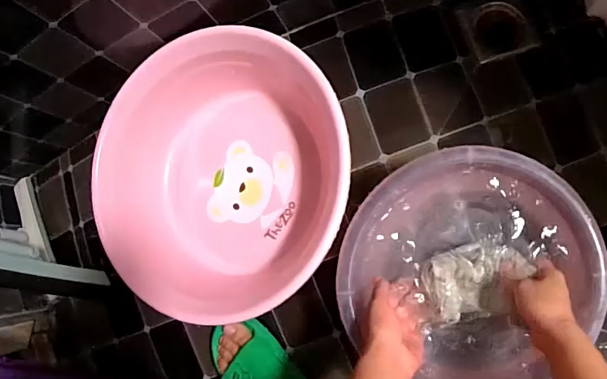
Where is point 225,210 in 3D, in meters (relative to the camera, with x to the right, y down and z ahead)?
(-0.113, 0.028, 0.676)

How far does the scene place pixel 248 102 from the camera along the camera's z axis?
67.6 centimetres

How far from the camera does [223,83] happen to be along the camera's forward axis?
0.668 m

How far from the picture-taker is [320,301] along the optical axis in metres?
0.650

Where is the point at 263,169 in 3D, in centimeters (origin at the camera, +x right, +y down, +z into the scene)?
(-5.8, -2.8, 67.5)

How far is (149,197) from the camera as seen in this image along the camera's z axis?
678mm

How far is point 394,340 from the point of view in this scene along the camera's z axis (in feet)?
1.497

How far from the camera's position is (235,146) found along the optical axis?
2.208 ft

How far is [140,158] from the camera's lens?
66.4cm

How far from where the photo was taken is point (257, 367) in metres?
0.597

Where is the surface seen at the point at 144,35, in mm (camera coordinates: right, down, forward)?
(-218, -188, 566)

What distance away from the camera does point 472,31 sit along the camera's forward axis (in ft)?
2.097
